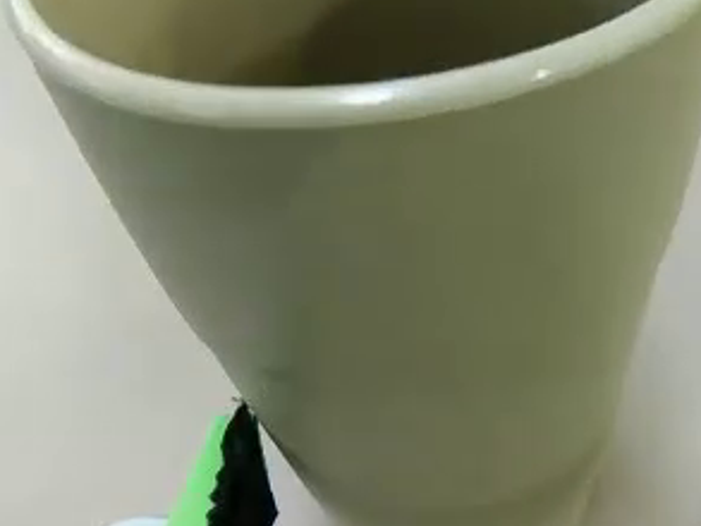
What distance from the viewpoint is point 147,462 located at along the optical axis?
0.233 m

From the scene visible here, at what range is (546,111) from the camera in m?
0.066

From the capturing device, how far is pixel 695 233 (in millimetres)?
241

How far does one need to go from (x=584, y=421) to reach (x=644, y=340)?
0.339 feet

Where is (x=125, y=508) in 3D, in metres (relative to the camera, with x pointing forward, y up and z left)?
(0.226, -0.066, 0.062)

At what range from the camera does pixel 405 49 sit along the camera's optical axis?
13.8cm

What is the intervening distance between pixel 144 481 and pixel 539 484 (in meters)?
0.127

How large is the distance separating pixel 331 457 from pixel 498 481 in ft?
0.087

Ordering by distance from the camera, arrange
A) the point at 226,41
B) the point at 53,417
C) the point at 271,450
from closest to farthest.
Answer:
the point at 226,41 → the point at 271,450 → the point at 53,417

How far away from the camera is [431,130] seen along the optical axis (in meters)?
0.065

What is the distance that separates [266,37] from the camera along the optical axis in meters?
0.129

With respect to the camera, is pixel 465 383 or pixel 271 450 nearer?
pixel 465 383

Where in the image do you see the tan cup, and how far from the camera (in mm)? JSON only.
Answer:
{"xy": [424, 247], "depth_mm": 77}

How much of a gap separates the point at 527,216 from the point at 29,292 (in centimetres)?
23.8

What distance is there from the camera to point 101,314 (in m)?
0.267

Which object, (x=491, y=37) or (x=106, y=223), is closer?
(x=491, y=37)

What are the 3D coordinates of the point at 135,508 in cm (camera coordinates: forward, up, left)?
(22.5, -6.6, 5.9)

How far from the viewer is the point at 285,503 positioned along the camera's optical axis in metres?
0.218
